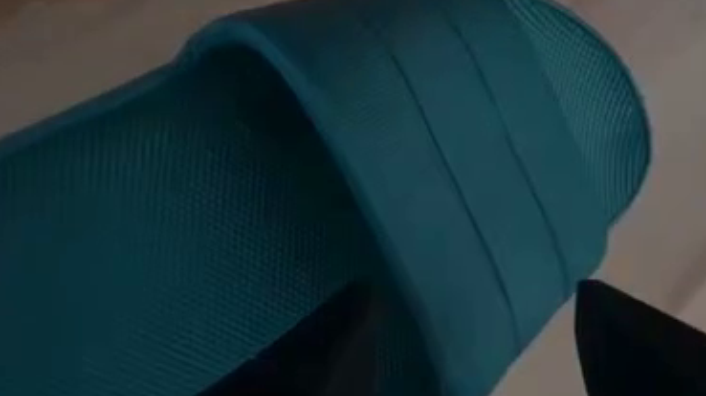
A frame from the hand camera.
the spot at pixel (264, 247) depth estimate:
14 centimetres
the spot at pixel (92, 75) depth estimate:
16 centimetres
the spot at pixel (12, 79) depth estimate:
16 centimetres
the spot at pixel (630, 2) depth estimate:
25 centimetres
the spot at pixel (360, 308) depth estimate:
9 centimetres
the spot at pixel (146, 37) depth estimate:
17 centimetres
